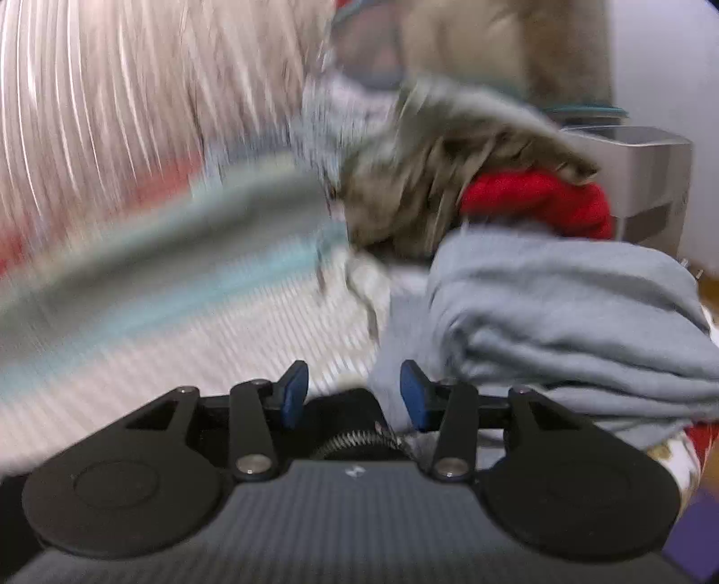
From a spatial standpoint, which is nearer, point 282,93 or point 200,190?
point 200,190

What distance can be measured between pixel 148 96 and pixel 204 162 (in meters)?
0.453

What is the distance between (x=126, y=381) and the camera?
0.978 feet

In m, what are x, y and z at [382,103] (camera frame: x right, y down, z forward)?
(0.068, -0.448, 0.712)

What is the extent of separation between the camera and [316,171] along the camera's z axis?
2.044 feet

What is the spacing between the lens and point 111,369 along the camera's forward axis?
0.323m

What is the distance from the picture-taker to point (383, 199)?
34.9cm

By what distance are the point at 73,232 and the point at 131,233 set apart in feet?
1.669

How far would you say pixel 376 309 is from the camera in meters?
0.307

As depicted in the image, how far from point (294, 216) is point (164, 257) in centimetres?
25.8

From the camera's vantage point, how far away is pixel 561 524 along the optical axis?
3.6 centimetres

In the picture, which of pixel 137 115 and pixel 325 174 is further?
pixel 137 115

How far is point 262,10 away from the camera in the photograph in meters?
0.962

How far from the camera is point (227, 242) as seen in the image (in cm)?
57.7

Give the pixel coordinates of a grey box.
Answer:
(652,171)

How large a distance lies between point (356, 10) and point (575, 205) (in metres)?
0.971

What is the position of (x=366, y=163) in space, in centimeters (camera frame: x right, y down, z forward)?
(1.4, -15.0, 37.2)

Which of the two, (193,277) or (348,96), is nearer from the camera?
(193,277)
